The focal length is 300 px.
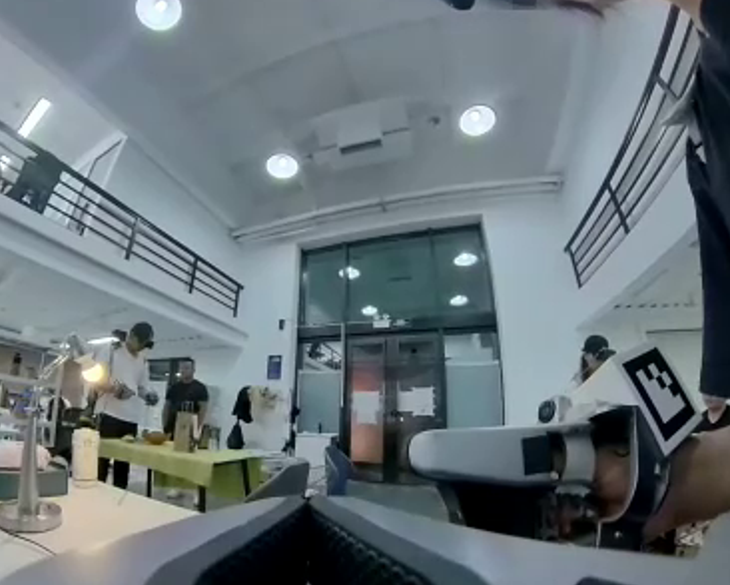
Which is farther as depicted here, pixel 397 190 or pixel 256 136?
pixel 397 190

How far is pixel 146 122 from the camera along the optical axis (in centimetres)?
376.2

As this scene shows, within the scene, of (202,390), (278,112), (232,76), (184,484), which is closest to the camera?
(184,484)

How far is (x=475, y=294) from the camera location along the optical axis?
17.117ft

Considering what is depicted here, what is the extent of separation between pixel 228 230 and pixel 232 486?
521.9 cm

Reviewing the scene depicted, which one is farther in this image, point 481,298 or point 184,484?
point 481,298

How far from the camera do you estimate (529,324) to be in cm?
460.7

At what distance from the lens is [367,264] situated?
19.192 ft

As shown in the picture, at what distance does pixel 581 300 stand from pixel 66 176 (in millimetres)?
7497

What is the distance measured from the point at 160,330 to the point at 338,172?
423.2 cm

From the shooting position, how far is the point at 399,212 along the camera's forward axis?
5.703 metres

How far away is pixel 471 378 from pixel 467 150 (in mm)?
3795

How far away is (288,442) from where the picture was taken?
4400mm

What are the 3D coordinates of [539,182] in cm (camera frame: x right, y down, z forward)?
(303.9, -195.9, 509.9)

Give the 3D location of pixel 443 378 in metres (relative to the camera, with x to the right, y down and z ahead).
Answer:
(1.295, 1.338, 4.744)

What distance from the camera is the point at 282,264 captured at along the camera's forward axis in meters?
5.863

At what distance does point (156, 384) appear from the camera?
18.220 feet
